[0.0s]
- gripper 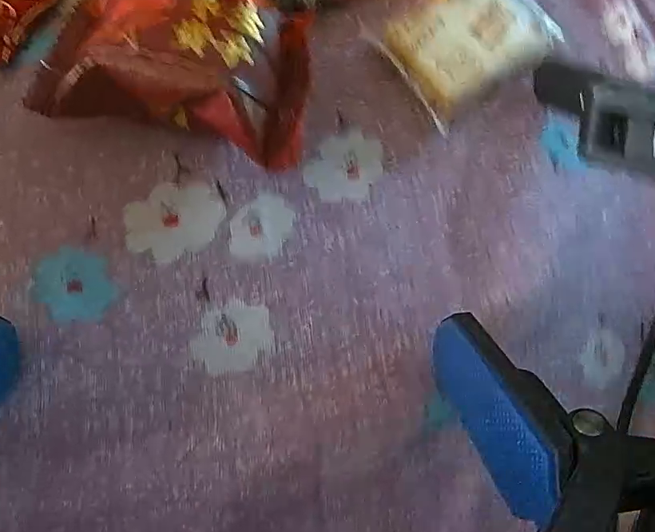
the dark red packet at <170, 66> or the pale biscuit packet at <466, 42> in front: the dark red packet
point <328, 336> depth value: 12.3 cm
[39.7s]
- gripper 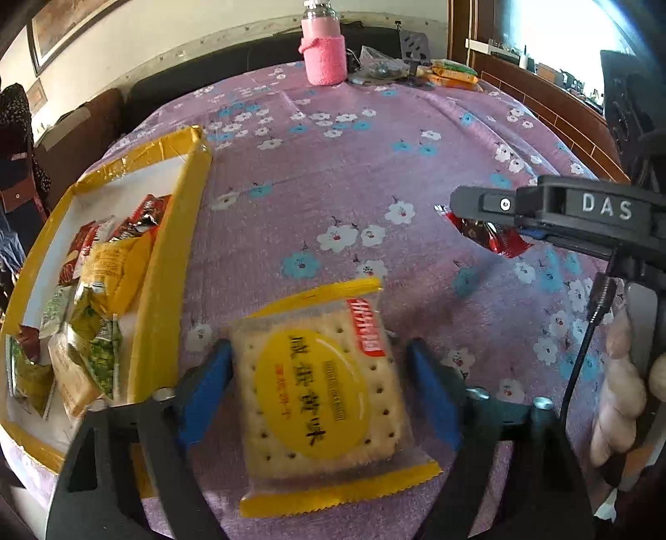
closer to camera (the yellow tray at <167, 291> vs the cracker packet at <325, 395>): the cracker packet
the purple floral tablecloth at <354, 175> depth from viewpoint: 20.6 cm
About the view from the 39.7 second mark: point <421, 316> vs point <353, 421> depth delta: 4.4 cm
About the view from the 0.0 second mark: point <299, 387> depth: 11.6 cm
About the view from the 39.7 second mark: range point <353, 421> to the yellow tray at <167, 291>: 11.5 cm
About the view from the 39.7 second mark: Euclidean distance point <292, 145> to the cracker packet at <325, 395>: 23.9 cm
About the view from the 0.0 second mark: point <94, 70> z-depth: 10.6 cm
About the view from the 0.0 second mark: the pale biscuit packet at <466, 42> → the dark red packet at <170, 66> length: 10.5 cm
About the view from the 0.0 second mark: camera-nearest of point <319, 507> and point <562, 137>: point <319, 507>
